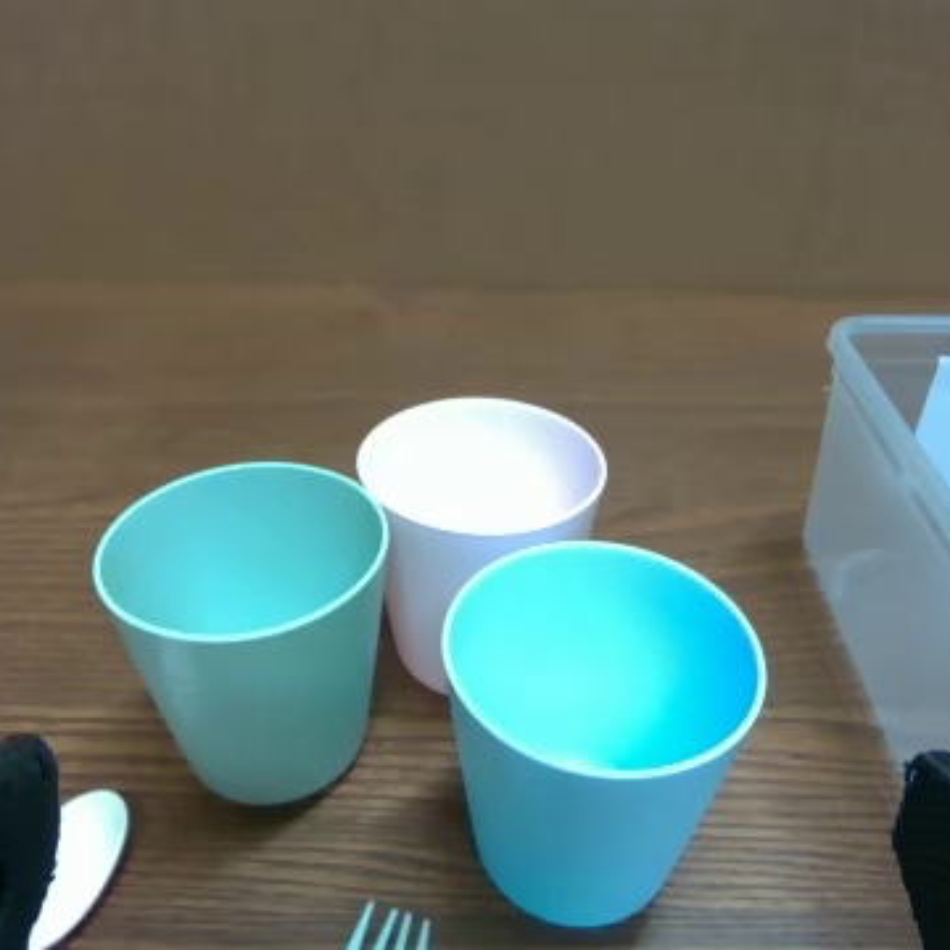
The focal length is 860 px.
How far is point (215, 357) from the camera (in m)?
0.500
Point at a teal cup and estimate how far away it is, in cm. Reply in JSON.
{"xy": [238, 558], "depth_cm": 27.6}
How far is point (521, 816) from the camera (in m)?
0.201
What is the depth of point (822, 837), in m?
0.258
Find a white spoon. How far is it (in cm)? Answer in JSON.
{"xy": [93, 816], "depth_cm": 25.0}
